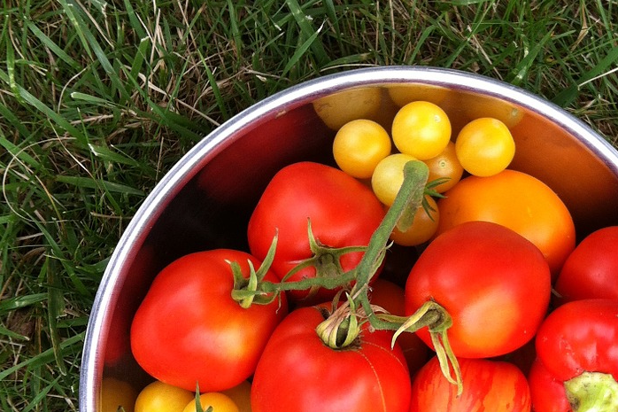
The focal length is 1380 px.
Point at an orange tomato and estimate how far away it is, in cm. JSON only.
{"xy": [513, 211], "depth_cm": 56.6}
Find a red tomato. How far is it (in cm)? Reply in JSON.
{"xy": [329, 404], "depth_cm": 51.4}
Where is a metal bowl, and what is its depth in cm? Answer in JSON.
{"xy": [221, 221], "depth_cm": 59.7}
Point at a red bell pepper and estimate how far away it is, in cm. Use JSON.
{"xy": [599, 369], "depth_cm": 52.0}
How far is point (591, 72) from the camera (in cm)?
65.6
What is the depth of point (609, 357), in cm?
51.7
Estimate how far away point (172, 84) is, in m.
0.644
